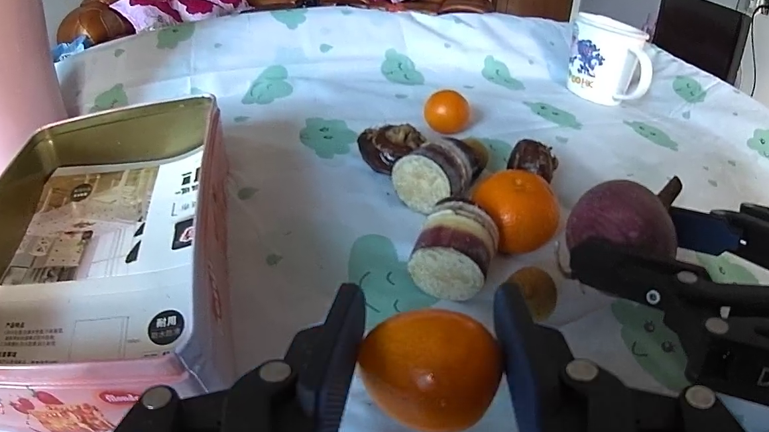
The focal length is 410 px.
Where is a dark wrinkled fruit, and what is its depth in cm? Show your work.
Pixel: (386, 144)
Endpoints: (366, 162), (408, 123)
Apparent size = sqrt((408 - 366)^2 + (162 - 123)^2) = 57 px
Physical size: about 3.7 cm
Depth = focal length * physical size / apparent size = 410 * 3.7 / 57 = 26.6 cm
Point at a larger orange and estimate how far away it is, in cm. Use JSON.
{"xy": [431, 368], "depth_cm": 9.1}
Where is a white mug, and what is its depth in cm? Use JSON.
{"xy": [607, 51], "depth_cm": 40.9}
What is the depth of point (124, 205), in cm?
20.1
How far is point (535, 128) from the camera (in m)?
0.349
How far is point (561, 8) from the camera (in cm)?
395.1
